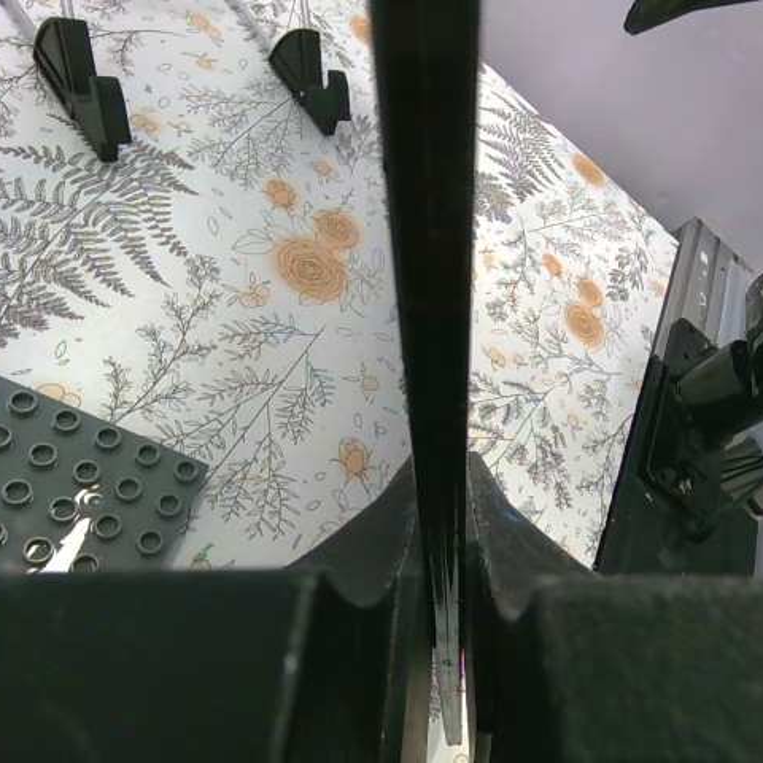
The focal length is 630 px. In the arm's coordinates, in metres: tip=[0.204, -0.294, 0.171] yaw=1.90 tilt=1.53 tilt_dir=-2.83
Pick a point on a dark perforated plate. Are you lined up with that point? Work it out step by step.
Dark perforated plate: at (69, 477)
Spot straight below the gripper: (256, 622)
Error right in the picture ~ -0.083 m
Error up in the picture ~ 0.037 m
Picture right, in the arm's axes = (cos(yaw), sin(yaw)) = (cos(1.90), sin(1.90)) = (-0.323, 0.946)
Picture up, in the arm's axes = (-sin(yaw), cos(yaw)) = (-0.946, -0.323)
Move = error right * picture right + error up * picture up = -0.083 * (-0.323, 0.946) + 0.037 * (-0.946, -0.323) = (-0.008, -0.090) m
New position = tip + move = (0.204, -0.294) + (-0.008, -0.090) = (0.196, -0.384) m
Length of the move = sqrt((-0.008)**2 + (-0.090)**2) = 0.090 m
Lined up (within 0.02 m)? 0.090 >= 0.02, so no
